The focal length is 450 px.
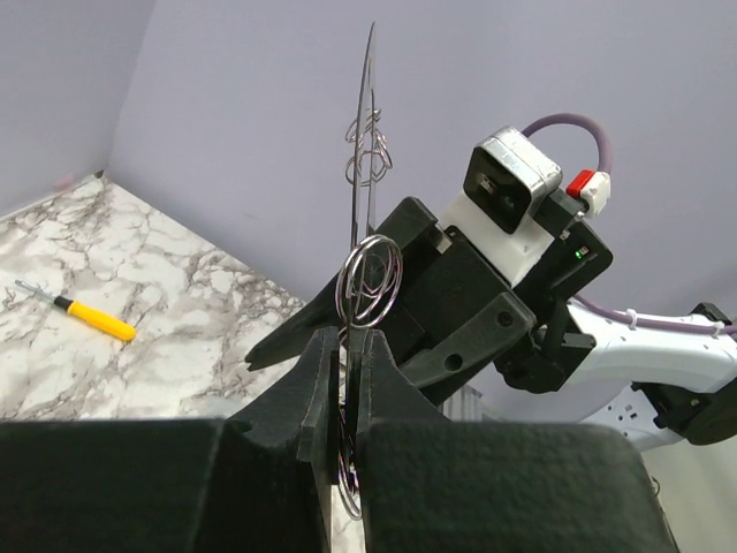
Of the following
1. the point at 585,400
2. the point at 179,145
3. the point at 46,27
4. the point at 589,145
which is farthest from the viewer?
the point at 585,400

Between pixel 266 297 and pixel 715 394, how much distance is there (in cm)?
63.4

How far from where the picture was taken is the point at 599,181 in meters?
0.25

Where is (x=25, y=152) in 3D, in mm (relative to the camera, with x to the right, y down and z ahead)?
(-457, -170, 588)

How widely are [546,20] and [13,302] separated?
75.4cm

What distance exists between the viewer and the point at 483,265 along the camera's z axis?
23.8 centimetres

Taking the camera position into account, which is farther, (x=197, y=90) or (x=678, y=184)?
(x=197, y=90)

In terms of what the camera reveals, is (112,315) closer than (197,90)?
Yes

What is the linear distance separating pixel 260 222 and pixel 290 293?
0.14 m

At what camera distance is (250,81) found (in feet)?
2.26

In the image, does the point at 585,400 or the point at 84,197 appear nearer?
the point at 84,197

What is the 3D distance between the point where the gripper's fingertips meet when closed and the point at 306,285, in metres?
0.72

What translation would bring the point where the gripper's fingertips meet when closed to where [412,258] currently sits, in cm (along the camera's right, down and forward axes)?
(3.0, -3.2, 10.6)

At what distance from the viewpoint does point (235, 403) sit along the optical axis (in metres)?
0.61

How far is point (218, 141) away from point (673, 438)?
74.9cm

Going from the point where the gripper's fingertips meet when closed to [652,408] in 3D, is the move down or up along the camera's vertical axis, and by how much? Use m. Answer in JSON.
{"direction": "down", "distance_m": 0.117}

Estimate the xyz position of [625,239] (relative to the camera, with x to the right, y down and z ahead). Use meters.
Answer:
(0.405, -0.069, 0.715)

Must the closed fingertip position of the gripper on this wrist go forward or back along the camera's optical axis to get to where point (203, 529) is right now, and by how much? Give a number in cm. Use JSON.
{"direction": "back", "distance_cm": 11.6}

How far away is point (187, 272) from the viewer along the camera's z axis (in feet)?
2.38

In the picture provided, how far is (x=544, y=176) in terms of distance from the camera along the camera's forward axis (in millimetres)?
217

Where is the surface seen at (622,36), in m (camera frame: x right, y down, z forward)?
(0.323, -0.317, 0.576)

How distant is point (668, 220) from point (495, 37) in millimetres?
380

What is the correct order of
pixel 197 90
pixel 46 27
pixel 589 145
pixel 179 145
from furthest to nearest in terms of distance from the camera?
pixel 179 145
pixel 197 90
pixel 589 145
pixel 46 27

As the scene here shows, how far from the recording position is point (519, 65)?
2.016 ft

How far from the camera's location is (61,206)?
67.7cm

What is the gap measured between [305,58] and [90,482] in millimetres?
721

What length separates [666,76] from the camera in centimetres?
58.8
